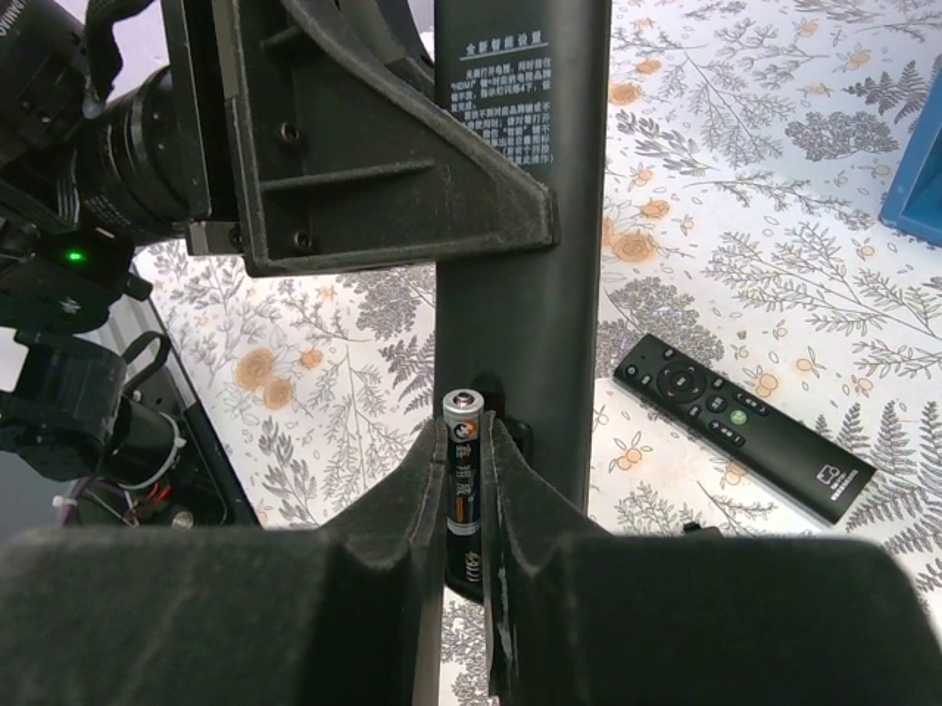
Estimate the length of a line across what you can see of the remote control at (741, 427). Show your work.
Physical size ≈ 3.8 cm
Opposite edges: (726, 453), (758, 399)
Size in the image = √((758 − 726)² + (453 − 399)²) = 63 px
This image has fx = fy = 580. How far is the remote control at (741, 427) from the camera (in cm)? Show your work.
Distance from the camera = focal length × physical size ÷ size in the image = 580 × 3.8 ÷ 63 = 35.0 cm
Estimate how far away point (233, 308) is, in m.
0.547
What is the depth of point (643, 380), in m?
0.370
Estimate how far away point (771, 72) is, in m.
0.479
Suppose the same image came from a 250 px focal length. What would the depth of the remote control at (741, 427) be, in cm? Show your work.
Distance from the camera = focal length × physical size ÷ size in the image = 250 × 3.8 ÷ 63 = 15.1 cm
